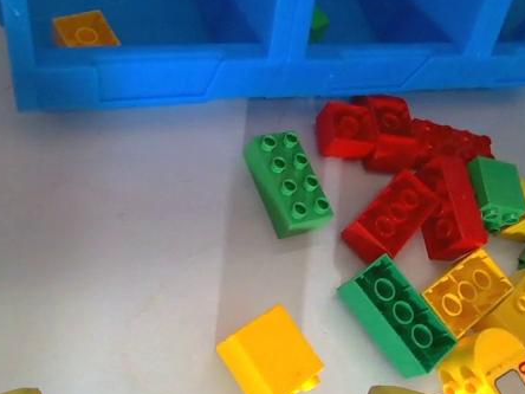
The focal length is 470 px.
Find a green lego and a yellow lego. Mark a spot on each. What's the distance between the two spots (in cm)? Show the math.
Green lego: pixel (496, 179), depth ≈ 31.0 cm
Yellow lego: pixel (270, 357), depth ≈ 22.0 cm
Gap in the image plane ≈ 19.3 cm
Depth gap = 31.0 - 22.0 = 9.0 cm
Distance = sqrt(gap in the image plane^2 + depth gap^2) = sqrt(19.3^2 + 9.0^2) = 21.3 cm
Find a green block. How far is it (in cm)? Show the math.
Location: (296, 202)
Opposite edges: (267, 135), (308, 231)
Size in pixels = sqrt((308 - 267)^2 + (231 - 135)^2) = 104 px
Real size ≈ 6.5 cm
Distance from the camera = focal length * real size / size in pixels = 470 * 6.5 / 104 = 29.4 cm
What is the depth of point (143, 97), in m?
0.270
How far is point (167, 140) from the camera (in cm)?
29.7
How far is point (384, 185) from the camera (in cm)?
32.6
